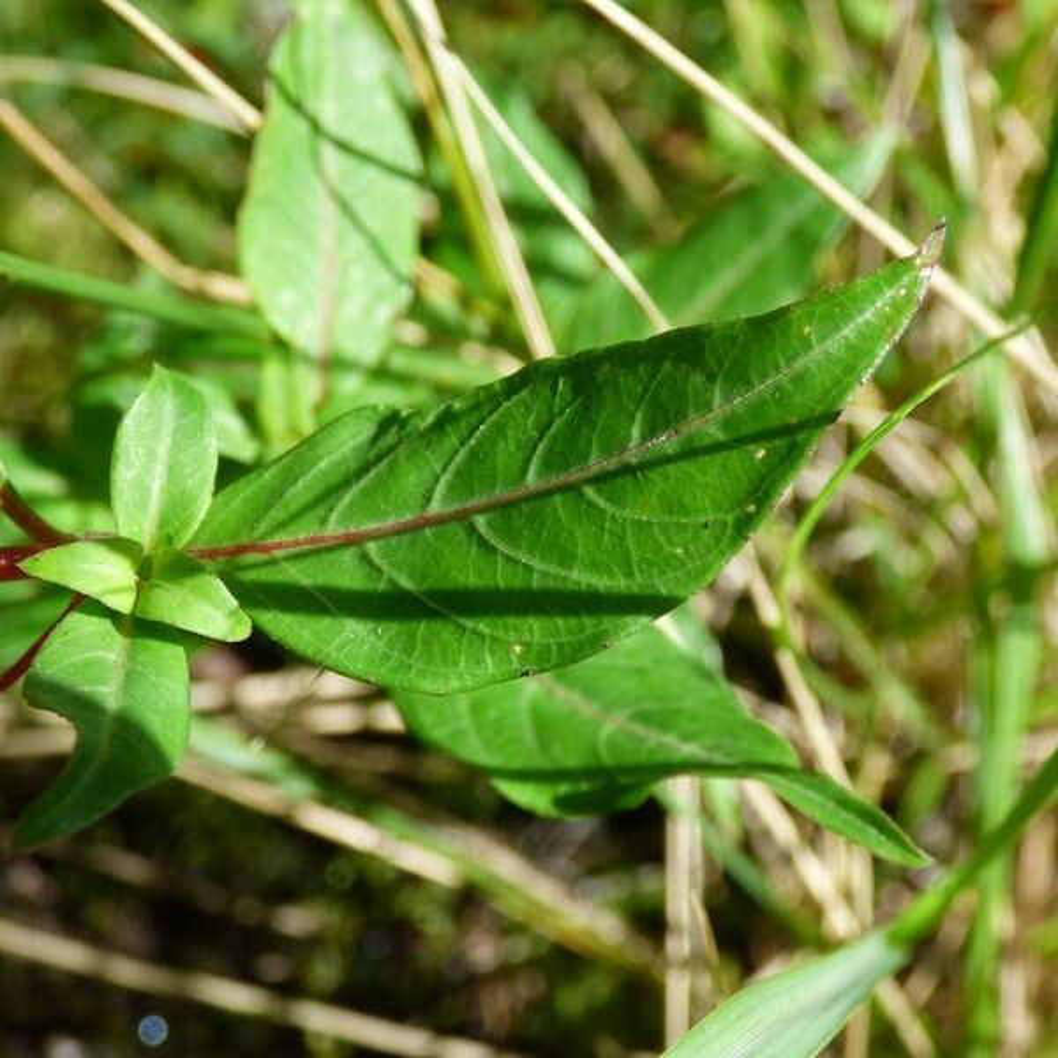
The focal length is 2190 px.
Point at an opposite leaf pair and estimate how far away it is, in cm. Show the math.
Position in the image: (133, 614)
Edge pixels: (76, 829), (182, 378)
Apparent size = √((182 - 76)² + (829 - 378)²) = 463 px
Physical size ≈ 3.6 cm
Distance from the camera = focal length · physical size / apparent size = 2190 · 3.6 / 463 = 17.0 cm
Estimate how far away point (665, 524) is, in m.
0.163
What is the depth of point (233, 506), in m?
0.180
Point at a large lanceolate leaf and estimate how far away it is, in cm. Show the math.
Position in the image: (547, 494)
Edge pixels: (251, 610), (917, 304)
Apparent size = √((917 - 251)² + (610 - 304)²) = 733 px
Physical size ≈ 5.6 cm
Distance from the camera = focal length · physical size / apparent size = 2190 · 5.6 / 733 = 16.7 cm
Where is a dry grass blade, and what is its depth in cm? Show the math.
Position in the image: (561, 200)
Edge pixels: (452, 55), (667, 327)
Apparent size = √((667 - 452)² + (327 - 55)²) = 347 px
Physical size ≈ 3.4 cm
Distance from the camera = focal length · physical size / apparent size = 2190 · 3.4 / 347 = 21.5 cm
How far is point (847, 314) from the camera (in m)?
0.155
